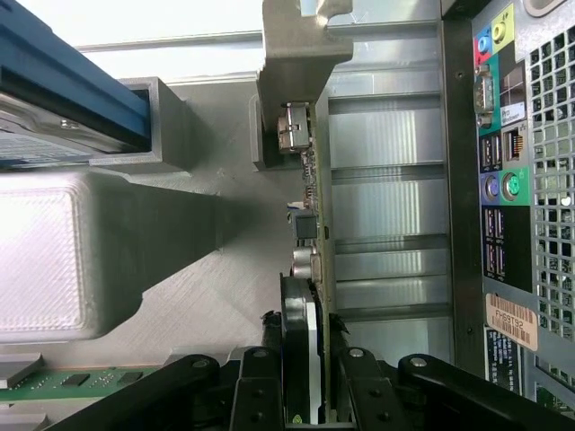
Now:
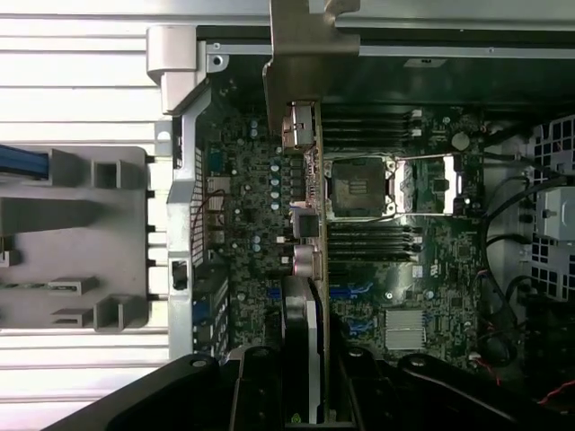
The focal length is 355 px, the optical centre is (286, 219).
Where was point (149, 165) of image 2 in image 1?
[334, 119]
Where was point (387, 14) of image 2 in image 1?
out of view
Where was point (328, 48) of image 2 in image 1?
moved
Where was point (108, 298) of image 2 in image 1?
hidden
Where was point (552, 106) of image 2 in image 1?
out of view
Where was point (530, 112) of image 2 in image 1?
out of view
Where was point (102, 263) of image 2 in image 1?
[251, 322]
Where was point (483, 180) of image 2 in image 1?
out of view
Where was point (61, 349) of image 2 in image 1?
out of view
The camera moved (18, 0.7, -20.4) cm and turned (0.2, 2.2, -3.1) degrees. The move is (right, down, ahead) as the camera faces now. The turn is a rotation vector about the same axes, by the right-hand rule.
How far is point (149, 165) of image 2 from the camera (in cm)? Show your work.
In image 1: (334, 119)
Lens distortion: small
With the camera's turn undone = (334, 119) rotated by (-0.2, -2.2, 3.1) degrees = (325, 123)
Shift in x = 325 - 149 = 176 px
Pixels from centre = 325 - 286 = 39 px
Depth = (focal length * move right - pixels from centre * move ahead) / shift = (355 * 18 - 39 * (-20.4)) / 176 = (6390 - (-795.6)) / 176 = 7185.6 / 176 = 40.8 cm
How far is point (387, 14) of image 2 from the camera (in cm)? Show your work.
In image 1: out of view, so can't triangulate
Depth by eye: about 39.7 cm
